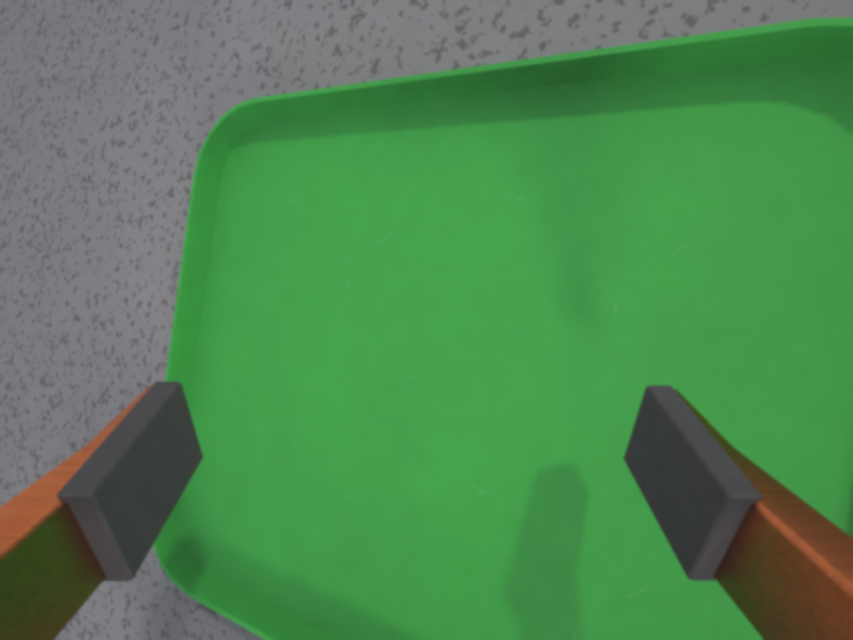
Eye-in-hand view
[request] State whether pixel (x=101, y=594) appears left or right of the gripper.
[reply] Left
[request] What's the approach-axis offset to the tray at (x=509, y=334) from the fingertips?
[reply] Approx. 48 millimeters
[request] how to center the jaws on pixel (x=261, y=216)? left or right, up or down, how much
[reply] 72 millimeters left and 18 millimeters up
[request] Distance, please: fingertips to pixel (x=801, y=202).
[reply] Approx. 120 millimeters
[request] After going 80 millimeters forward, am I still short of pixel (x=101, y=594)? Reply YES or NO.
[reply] NO
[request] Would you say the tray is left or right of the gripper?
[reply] Right
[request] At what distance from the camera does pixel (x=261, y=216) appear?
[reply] Approx. 207 millimeters
